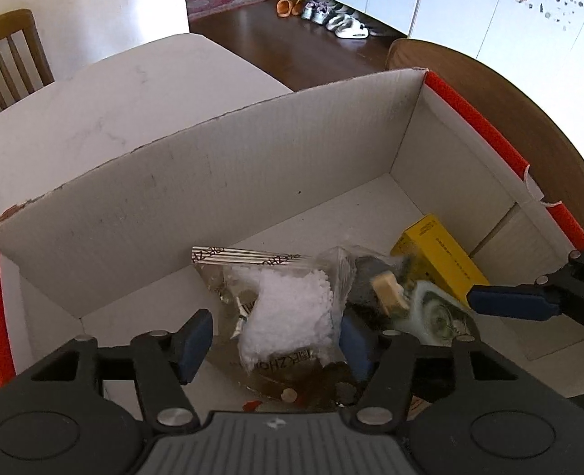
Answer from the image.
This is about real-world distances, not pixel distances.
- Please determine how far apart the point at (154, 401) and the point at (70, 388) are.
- Around 2.1 cm, point to point.
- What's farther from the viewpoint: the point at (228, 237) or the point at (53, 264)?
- The point at (228, 237) is the farther one.
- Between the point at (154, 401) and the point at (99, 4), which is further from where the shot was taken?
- The point at (99, 4) is more distant.
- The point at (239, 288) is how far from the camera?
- Its depth is about 17.2 cm.
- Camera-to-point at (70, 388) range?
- 6.0 cm.
